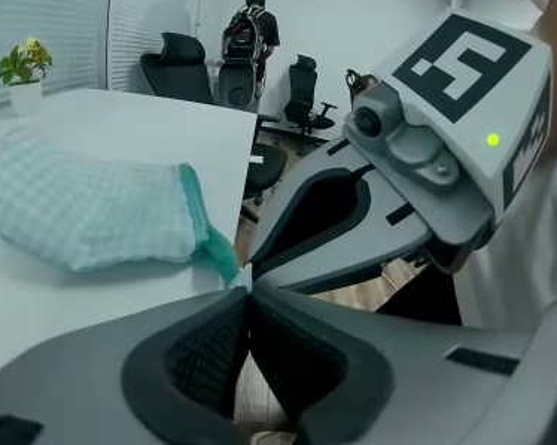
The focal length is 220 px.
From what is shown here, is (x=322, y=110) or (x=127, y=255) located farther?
(x=322, y=110)

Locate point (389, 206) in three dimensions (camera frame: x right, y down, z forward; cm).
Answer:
(5.4, -0.7, 10.6)

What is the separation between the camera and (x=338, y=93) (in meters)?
2.72

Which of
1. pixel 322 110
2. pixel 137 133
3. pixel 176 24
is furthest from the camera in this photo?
pixel 322 110

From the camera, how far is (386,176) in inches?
4.34

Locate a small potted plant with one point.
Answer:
(26, 72)

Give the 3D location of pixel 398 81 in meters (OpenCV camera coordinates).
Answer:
(0.062, -0.067, 0.093)

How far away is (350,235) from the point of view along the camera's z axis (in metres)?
0.11

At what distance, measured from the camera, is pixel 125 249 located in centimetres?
13.4

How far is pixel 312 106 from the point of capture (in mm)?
2609

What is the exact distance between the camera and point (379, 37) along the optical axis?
2328mm

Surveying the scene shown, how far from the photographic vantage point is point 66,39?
333 millimetres

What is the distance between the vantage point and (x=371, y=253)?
0.10 metres

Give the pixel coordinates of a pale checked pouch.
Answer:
(87, 204)

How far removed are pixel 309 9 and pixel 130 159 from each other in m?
3.20

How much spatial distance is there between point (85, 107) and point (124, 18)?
594mm

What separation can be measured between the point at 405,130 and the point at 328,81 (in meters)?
3.18

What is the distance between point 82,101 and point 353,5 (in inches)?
132.91

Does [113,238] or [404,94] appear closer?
[404,94]
